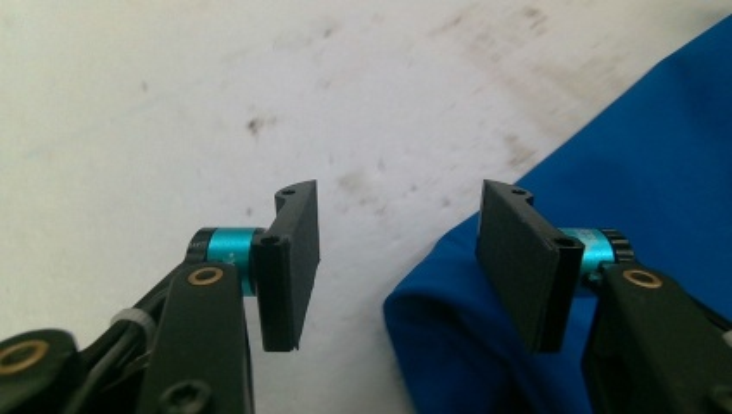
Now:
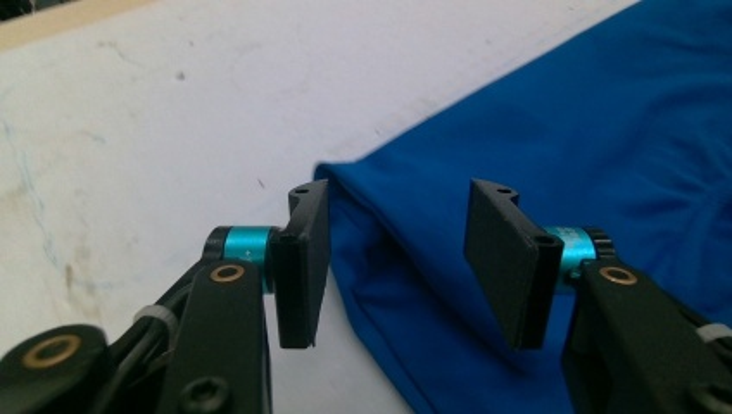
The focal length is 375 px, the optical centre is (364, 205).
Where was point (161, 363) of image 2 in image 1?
on the gripper
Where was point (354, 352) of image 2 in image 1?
hidden
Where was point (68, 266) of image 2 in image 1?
out of view
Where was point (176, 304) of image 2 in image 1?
on the gripper
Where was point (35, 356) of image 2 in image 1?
on the gripper
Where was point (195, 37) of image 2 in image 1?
out of view
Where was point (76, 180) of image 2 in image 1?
out of view
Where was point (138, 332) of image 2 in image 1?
on the gripper
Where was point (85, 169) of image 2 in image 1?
out of view
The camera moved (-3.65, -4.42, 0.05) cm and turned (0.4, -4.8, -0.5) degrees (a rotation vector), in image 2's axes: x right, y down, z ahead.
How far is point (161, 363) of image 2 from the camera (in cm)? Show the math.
Match in image 1: it moves with the camera, so can't triangulate
Estimated depth ≈ 6.2 cm
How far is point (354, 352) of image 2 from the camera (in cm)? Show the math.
Match in image 1: hidden, so can't triangulate
Estimated depth ≈ 13.7 cm
